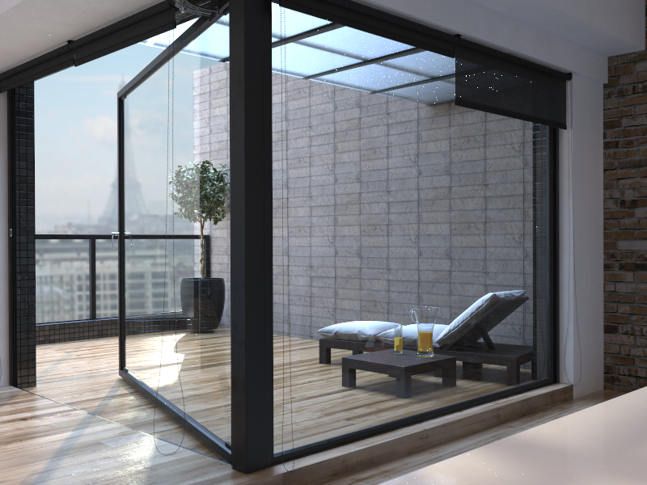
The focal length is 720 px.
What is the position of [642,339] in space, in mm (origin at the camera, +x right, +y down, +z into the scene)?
(2162, 655, 4816)

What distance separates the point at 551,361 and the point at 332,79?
2.56 metres

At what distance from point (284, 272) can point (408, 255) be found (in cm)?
86

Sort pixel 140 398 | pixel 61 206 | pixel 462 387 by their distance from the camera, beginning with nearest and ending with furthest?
pixel 462 387 → pixel 140 398 → pixel 61 206

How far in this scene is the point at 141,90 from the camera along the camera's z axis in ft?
15.2

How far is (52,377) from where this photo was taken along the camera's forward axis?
17.2 feet

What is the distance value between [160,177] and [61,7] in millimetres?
1138

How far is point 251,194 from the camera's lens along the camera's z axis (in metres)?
2.96

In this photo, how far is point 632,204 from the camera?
16.0ft

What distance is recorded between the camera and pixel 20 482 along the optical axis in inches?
113

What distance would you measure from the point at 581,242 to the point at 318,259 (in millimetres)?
2323

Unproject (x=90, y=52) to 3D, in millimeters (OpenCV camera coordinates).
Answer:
(-1235, -1004, 3827)

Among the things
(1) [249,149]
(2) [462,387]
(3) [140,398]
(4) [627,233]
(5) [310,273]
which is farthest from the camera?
(4) [627,233]

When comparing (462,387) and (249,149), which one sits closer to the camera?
(249,149)

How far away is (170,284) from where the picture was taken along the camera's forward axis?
4.05 meters

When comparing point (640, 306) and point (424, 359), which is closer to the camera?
point (424, 359)

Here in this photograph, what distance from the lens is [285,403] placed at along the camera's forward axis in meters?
3.13

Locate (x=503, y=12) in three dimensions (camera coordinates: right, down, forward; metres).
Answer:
(1.01, -1.29, 4.02)

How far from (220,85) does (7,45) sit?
5.09ft

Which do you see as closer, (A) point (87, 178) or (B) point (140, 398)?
(B) point (140, 398)

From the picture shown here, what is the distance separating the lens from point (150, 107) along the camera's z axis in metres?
4.44

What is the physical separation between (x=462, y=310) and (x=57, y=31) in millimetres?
2648

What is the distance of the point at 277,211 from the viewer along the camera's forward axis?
3.10 metres
